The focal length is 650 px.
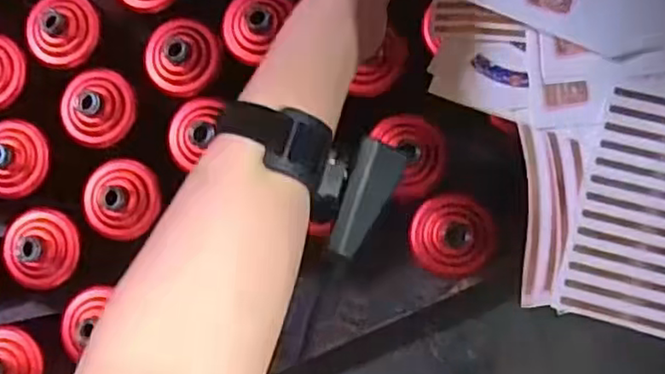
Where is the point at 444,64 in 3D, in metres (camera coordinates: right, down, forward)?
(0.079, -0.087, 0.465)

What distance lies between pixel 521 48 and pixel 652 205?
13.8cm

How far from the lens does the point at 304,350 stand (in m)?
0.817

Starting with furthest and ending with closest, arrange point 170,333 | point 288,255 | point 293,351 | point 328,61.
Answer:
point 293,351 > point 328,61 > point 288,255 > point 170,333

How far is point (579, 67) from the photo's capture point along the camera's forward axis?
1.475ft

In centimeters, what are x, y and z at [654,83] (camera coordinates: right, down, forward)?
(21.2, -6.8, 43.7)

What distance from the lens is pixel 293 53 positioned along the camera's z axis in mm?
348

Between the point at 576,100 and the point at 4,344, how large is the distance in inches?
22.56

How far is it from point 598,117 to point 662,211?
7.6 centimetres

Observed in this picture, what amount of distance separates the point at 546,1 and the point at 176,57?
362 millimetres

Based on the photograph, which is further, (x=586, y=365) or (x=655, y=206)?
(x=586, y=365)

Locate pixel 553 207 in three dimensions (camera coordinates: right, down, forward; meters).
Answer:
(0.154, 0.014, 0.461)

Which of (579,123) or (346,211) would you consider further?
(579,123)

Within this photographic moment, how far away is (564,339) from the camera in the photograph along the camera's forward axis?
0.844 metres

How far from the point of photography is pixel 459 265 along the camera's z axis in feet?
2.028

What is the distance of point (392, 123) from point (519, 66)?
19.6 centimetres

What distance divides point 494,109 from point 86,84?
1.354 ft

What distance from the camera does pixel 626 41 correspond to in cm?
43.1

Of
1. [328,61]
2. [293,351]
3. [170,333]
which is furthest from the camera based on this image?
[293,351]

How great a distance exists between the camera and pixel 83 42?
2.201ft

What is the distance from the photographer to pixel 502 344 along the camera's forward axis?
0.872 meters

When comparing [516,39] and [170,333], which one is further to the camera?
[516,39]

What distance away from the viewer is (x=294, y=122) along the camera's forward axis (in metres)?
0.331
